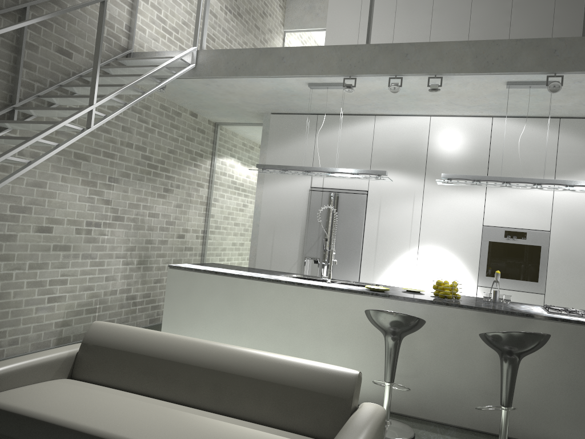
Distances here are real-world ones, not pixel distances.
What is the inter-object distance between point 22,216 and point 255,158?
11.8 ft

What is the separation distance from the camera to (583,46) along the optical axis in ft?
13.9

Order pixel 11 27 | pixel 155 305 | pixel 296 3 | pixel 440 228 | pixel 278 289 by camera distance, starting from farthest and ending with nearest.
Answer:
pixel 296 3, pixel 155 305, pixel 440 228, pixel 278 289, pixel 11 27

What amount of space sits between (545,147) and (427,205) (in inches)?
56.2

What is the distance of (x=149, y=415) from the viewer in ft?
8.50

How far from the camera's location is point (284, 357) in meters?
2.87

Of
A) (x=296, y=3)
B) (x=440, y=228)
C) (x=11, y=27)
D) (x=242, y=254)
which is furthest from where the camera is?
(x=296, y=3)

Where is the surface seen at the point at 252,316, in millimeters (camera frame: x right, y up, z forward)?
(-368, -902, 4693)

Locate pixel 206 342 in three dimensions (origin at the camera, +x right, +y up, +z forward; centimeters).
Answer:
(-52, -74, 304)

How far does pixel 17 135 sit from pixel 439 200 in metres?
4.49

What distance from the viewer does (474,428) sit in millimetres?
3993

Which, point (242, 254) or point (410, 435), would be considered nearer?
point (410, 435)

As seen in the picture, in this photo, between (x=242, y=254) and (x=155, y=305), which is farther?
(x=242, y=254)

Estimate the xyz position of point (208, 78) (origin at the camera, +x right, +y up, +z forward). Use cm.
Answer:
(-91, 153, 549)

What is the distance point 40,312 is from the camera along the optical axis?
498 cm

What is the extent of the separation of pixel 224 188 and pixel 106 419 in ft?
18.0

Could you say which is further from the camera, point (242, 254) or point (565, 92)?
point (242, 254)

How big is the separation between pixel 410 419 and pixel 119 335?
2.43 m

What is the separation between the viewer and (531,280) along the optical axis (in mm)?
5632

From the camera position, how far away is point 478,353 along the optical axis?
13.2ft

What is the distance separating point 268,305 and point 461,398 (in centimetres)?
180

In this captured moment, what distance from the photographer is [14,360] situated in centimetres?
286

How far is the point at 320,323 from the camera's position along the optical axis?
14.7 feet
